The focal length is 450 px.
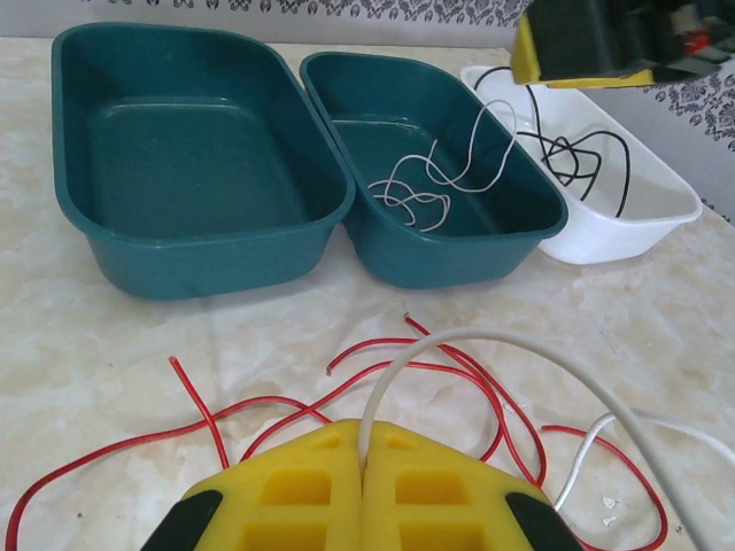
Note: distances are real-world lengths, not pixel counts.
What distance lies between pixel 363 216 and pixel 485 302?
0.12 metres

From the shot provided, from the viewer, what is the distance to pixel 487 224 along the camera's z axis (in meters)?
0.40

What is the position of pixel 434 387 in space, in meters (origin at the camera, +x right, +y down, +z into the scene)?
(0.047, 0.067, 0.281)

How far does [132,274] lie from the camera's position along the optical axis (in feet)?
0.78

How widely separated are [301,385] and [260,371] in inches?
0.98

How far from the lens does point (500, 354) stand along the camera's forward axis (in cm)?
31.1

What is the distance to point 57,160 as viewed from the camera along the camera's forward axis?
23.6 cm

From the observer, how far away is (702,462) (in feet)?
0.96

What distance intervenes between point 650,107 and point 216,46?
61.0 cm

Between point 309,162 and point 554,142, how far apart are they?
27.5cm

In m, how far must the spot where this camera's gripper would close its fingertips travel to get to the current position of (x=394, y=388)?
0.18

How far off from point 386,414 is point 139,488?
0.13m

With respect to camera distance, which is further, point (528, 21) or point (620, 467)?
point (620, 467)

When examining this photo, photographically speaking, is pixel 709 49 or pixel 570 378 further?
pixel 570 378

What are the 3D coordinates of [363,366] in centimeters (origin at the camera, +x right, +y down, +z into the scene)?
(0.2, 5.4, 27.8)

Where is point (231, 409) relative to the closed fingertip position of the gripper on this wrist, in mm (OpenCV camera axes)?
(-68, 34, 143)

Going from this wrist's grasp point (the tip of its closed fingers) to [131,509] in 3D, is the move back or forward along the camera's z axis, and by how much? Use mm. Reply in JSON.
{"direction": "forward", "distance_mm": 107}

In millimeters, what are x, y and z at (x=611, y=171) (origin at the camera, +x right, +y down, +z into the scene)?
(264, -113, 470)

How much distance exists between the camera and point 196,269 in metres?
0.24

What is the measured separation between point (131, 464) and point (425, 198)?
0.982 ft

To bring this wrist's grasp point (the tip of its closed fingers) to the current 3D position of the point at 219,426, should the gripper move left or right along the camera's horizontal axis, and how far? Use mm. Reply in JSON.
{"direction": "left", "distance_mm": 73}

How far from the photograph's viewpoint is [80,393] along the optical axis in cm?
22.7

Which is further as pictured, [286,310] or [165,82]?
[165,82]

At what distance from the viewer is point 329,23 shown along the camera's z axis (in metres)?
0.56

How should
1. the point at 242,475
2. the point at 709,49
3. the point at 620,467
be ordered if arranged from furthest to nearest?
the point at 620,467
the point at 709,49
the point at 242,475

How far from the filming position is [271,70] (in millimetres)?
378

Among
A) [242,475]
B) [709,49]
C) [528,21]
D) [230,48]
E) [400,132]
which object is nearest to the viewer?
[242,475]
